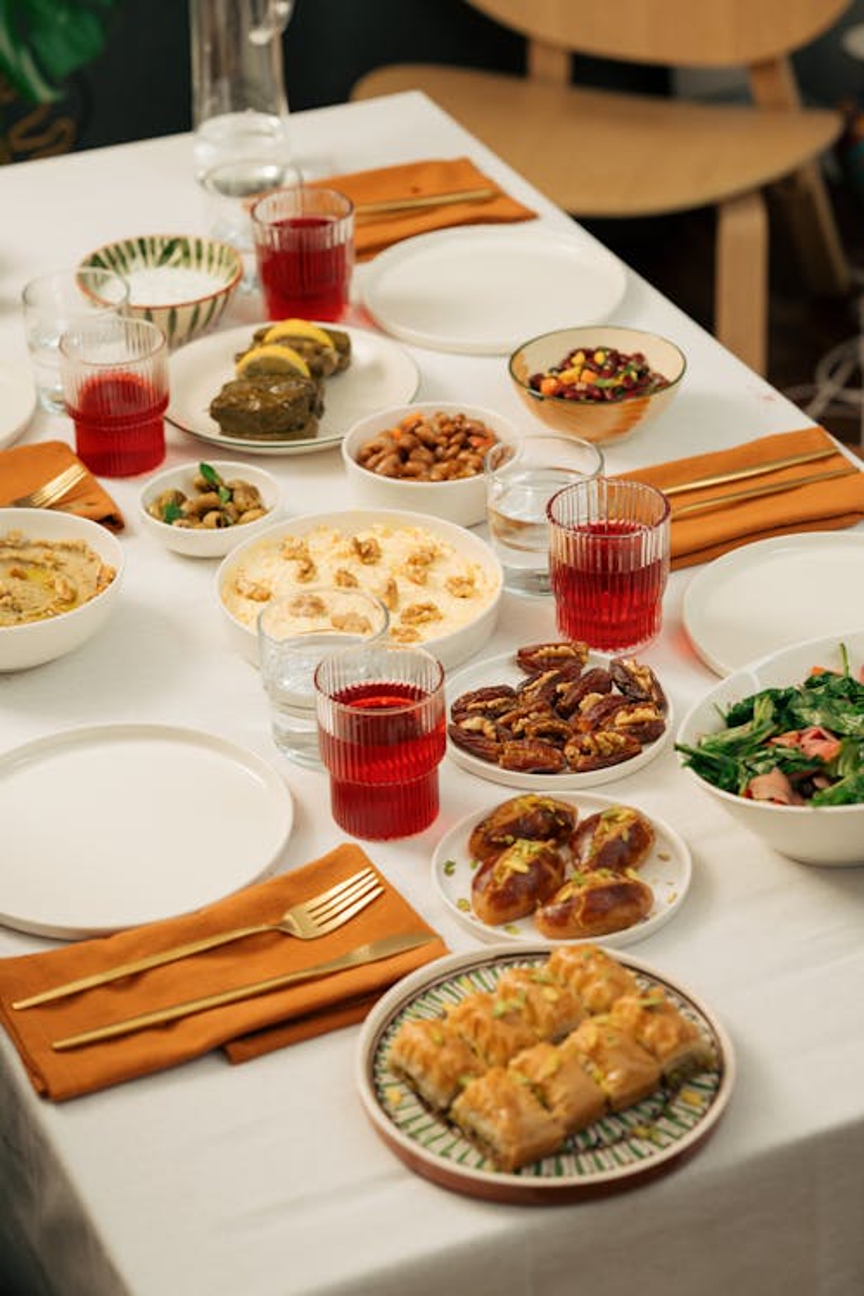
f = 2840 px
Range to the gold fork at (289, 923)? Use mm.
1479 millimetres

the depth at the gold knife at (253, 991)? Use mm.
1429 millimetres

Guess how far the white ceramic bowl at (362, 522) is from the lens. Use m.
1.810 metres

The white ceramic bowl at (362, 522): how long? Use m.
0.169 metres

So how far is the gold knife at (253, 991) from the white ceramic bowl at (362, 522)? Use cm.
45.9 centimetres

